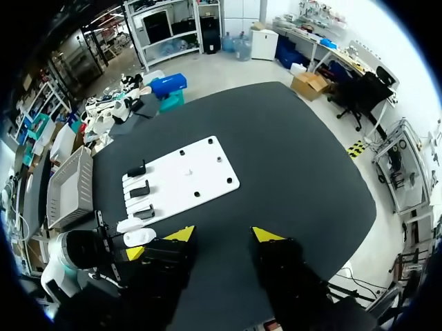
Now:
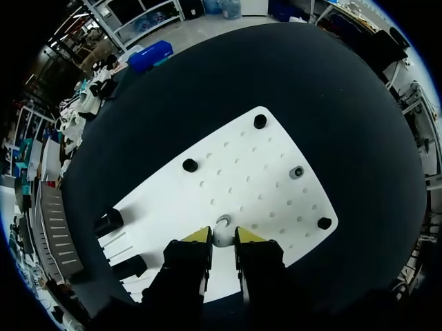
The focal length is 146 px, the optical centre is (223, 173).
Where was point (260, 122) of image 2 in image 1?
[210, 141]
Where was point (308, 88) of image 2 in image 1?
[241, 128]
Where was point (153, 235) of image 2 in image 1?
[159, 178]
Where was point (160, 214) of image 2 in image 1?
[165, 169]
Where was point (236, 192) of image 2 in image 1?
[195, 163]
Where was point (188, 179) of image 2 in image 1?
[180, 158]
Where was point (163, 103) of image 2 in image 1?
[176, 128]
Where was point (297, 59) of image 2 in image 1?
[244, 112]
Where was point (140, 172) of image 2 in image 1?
[160, 154]
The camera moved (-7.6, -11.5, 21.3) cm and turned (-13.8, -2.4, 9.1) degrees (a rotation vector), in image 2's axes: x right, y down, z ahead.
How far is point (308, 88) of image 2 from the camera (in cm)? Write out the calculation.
Same point in image 1: (241, 128)
Lens distortion: too large to triangulate
Estimated depth ≈ 14.9 cm
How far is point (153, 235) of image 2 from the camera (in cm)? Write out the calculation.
Same point in image 1: (159, 178)
Lens distortion: too large to triangulate
Estimated depth ≈ 13.8 cm
